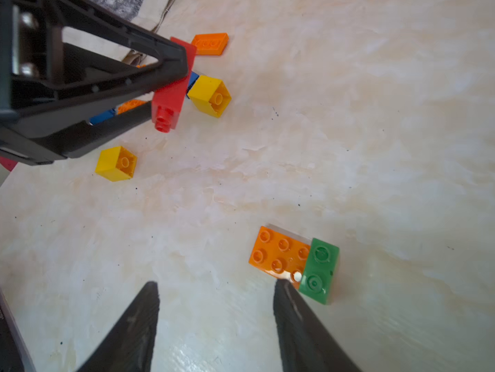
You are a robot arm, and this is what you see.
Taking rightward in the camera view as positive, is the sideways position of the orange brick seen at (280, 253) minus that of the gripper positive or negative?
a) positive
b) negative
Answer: a
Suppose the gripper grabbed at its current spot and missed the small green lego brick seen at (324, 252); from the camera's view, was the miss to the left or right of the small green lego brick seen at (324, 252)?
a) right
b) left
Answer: b
